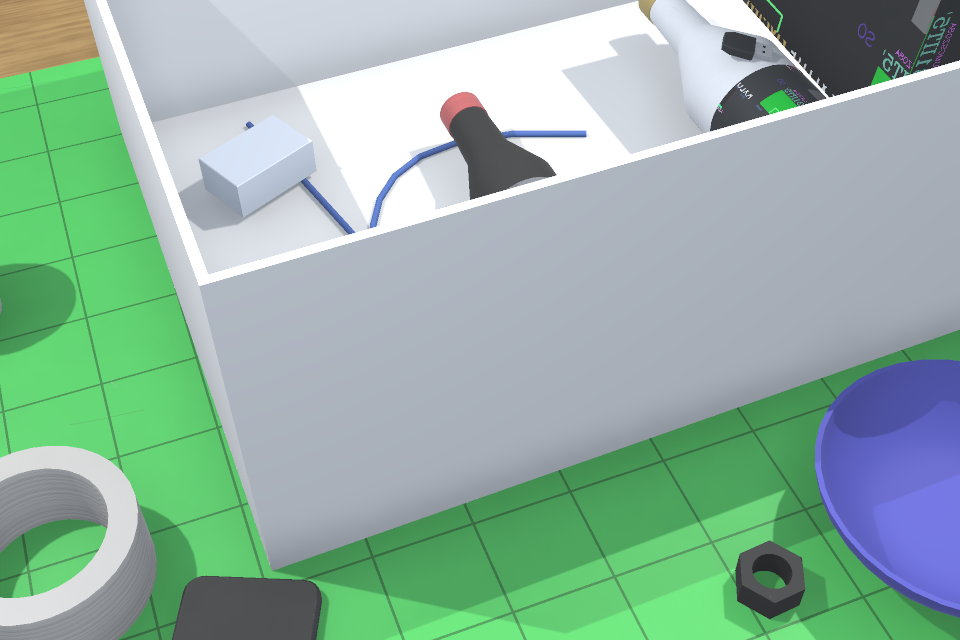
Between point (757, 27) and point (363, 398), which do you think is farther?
point (757, 27)

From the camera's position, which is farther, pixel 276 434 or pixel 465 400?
pixel 465 400

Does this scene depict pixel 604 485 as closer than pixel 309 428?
No

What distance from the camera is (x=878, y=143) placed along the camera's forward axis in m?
0.606

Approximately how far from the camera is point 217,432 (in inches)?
28.42

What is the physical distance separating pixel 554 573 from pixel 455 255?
205 mm

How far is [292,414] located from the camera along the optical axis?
1.888ft

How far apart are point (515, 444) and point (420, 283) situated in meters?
0.152

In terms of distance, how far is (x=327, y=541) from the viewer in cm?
66.1

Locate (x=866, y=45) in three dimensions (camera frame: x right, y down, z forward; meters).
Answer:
(0.238, -0.169, 0.763)

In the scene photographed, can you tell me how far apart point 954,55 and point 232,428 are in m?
0.476

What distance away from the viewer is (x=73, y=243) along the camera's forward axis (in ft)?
2.718

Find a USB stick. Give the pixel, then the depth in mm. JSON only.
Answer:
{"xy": [745, 47], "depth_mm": 823}

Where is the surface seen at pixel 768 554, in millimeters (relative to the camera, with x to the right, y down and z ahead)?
(150, 122, 645)

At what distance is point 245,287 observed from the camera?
1.663ft

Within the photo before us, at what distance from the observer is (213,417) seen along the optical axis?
0.729 metres

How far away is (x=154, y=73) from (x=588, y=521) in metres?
0.455

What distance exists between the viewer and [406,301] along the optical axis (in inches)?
21.71
